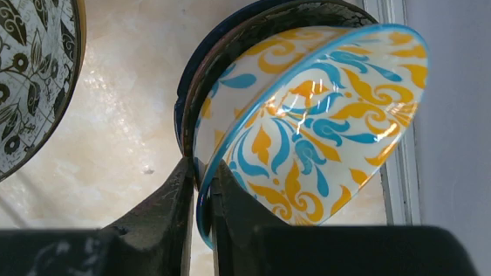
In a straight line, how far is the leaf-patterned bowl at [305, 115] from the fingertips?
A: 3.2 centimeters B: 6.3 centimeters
B
